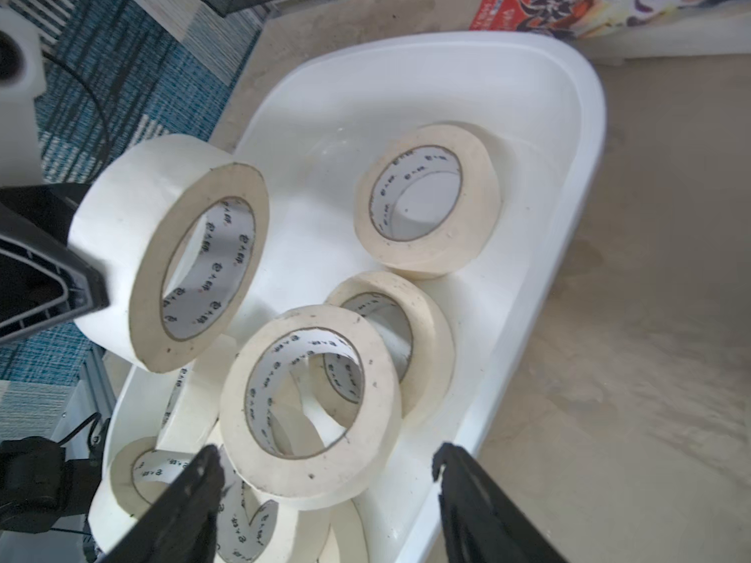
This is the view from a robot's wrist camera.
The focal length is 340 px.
- In the camera on the hand, the removed roll at (312, 481) is how much up or down from the gripper center line? Measure in cm. Roughly is fine. Number only. Positive means up.
= -9
- Along the direction of approach, how far does the removed roll at (312, 481) lie ahead of the tips? Measure in cm. Roughly is fine. Number only.
= 5
- Should the end effector go left or right so it's aligned with the removed roll at (312, 481)?
= left
